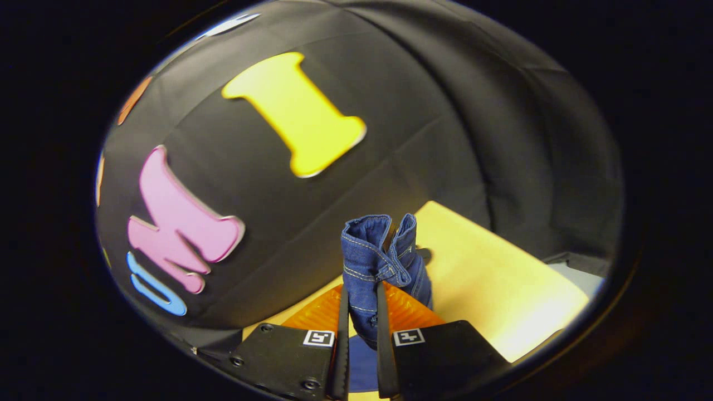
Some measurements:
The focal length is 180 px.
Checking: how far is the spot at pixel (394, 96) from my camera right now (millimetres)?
Approximately 368mm.
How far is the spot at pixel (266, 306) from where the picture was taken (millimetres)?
Approximately 473mm.
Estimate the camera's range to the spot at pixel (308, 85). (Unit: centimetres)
Approximately 28.7cm.
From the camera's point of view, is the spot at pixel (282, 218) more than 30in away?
No.
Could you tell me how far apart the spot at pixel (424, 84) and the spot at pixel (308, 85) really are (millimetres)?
Approximately 334mm.
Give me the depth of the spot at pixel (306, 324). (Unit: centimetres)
Approximately 7.0cm.
